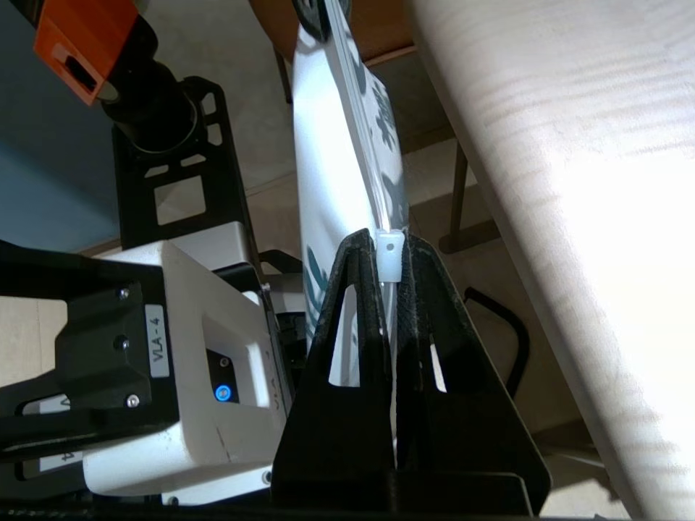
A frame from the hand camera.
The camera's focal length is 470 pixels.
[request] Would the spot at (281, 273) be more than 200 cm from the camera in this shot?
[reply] No
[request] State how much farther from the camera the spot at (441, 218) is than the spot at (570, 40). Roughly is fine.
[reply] About 79 cm
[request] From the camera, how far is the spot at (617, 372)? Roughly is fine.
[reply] About 26 cm
